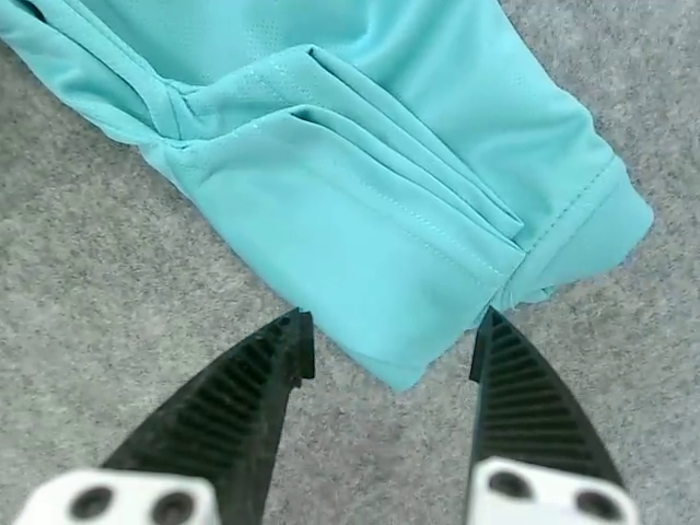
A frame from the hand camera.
does the camera sit more than 10 centimetres from pixel 357,324

Yes

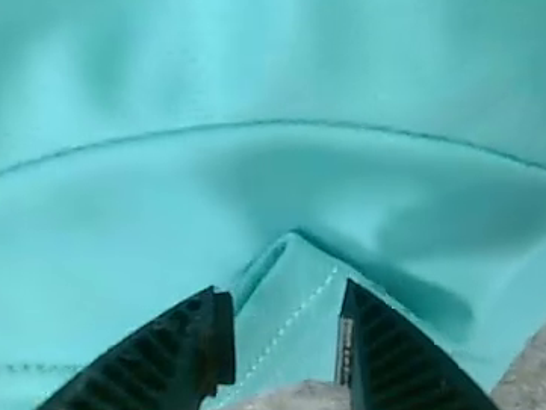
does the camera sit more than 24 centimetres from pixel 212,26

No

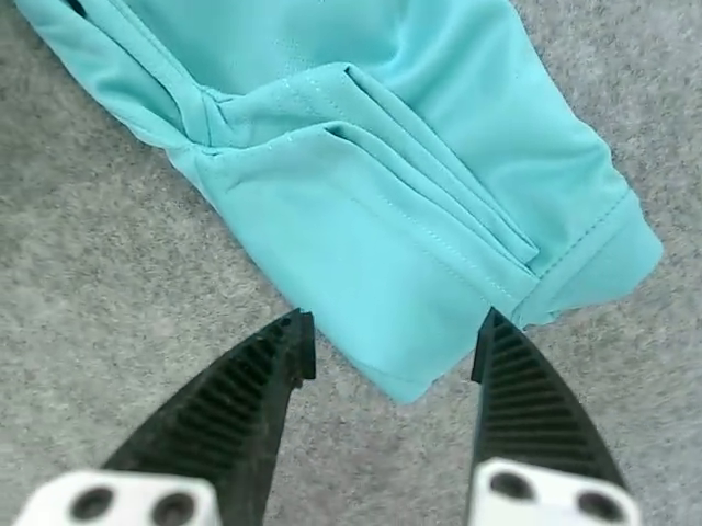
does the camera sit more than 40 centimetres from pixel 119,328

No

